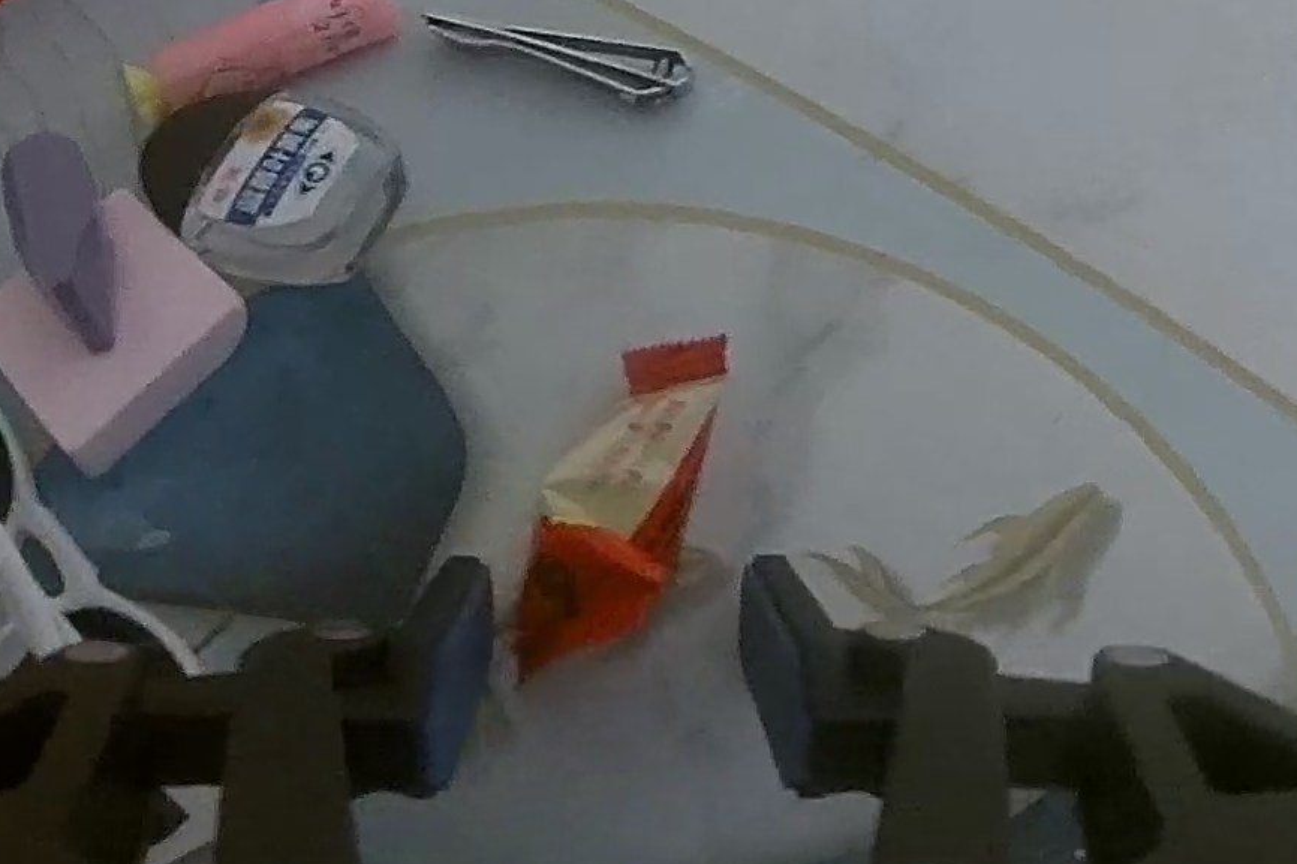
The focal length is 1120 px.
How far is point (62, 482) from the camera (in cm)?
18.3
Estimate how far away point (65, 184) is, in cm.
18.1
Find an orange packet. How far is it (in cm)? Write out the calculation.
Pixel: (622, 490)
Opposite edges: (545, 487), (686, 525)
Span in pixels = sqrt((686 - 545)^2 + (525 - 487)^2) = 146 px
Physical span: about 2.1 cm
Distance = focal length * physical span / span in pixels = 1120 * 2.1 / 146 = 16.1 cm
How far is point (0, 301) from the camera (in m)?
0.190
